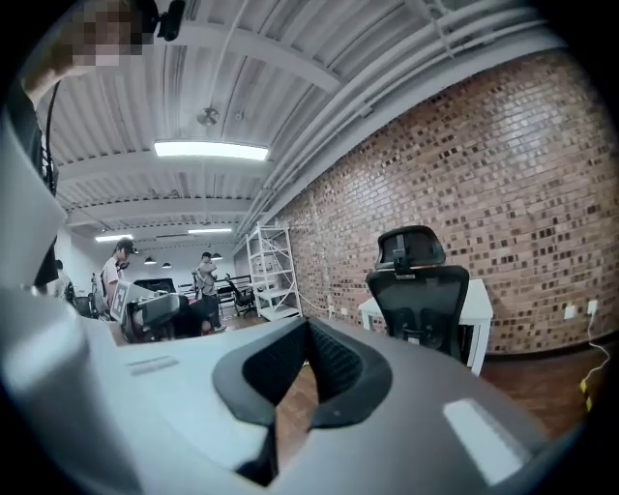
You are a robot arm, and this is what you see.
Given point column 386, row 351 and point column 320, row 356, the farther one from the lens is point column 320, row 356.
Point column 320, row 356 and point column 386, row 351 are forty-seven millimetres apart.
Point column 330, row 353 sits seventy-eight millimetres from the camera.
